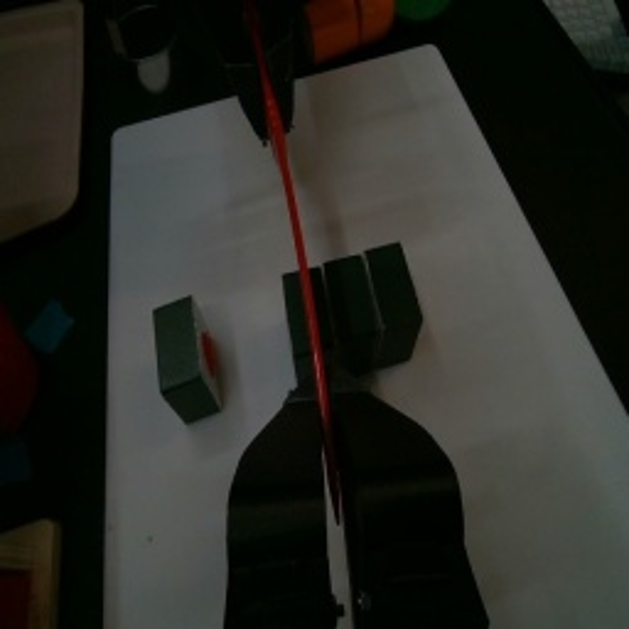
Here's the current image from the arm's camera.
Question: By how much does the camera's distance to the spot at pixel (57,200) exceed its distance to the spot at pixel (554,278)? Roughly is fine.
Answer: 5 centimeters

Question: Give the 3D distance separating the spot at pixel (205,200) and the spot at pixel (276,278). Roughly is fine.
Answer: 7 centimeters

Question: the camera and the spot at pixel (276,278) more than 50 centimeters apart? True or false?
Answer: false

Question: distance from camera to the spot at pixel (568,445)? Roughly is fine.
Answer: 18 centimeters

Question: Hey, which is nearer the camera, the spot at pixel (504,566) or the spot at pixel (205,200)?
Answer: the spot at pixel (504,566)

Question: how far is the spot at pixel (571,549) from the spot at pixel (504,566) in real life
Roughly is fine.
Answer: 3 centimeters

